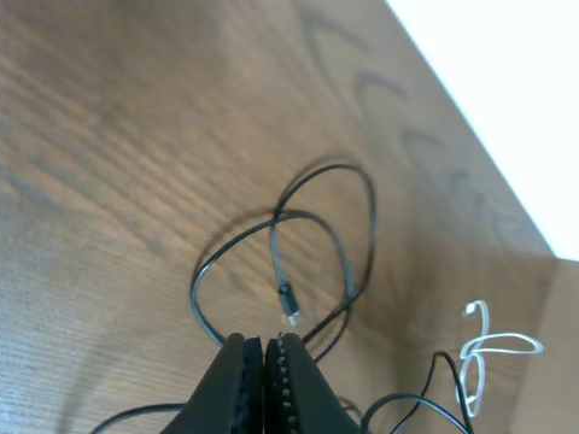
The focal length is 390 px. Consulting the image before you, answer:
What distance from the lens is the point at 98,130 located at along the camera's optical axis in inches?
9.93

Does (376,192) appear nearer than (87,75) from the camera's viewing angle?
No

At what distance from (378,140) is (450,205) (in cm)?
19.6

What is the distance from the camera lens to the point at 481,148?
62.2 centimetres

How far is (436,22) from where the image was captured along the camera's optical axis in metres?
0.453

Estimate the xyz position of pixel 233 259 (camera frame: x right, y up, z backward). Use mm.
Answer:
(-49, -37, -337)

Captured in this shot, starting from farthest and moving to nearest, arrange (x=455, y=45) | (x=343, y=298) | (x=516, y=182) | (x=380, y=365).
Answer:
1. (x=516, y=182)
2. (x=380, y=365)
3. (x=455, y=45)
4. (x=343, y=298)

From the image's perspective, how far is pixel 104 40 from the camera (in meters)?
0.248

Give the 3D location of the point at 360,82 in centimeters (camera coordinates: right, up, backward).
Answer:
(7.4, 14.2, -41.8)

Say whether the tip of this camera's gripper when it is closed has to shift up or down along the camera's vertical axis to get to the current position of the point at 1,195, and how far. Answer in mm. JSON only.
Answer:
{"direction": "up", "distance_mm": 46}

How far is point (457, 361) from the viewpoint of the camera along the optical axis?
657mm

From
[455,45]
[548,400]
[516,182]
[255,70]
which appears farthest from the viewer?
[548,400]

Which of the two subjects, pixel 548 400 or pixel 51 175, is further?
pixel 548 400

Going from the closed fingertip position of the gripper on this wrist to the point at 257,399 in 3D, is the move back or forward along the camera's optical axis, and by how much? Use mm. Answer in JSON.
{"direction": "back", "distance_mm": 18}

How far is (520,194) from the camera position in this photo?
0.731m

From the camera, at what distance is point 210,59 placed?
0.301m

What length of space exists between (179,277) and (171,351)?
60mm

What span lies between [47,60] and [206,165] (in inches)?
5.00

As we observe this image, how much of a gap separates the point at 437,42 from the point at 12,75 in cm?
44.6

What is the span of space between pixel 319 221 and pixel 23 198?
0.259 metres

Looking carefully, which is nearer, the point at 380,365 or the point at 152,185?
the point at 152,185

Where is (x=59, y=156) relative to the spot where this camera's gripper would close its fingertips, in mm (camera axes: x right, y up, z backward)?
(-139, 73, -144)

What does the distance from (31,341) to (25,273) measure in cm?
4.6

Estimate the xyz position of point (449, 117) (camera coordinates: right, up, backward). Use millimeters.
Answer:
(216, 135, -545)

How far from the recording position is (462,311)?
645mm

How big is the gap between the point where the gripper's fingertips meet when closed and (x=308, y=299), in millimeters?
315

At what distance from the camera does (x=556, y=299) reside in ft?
2.999
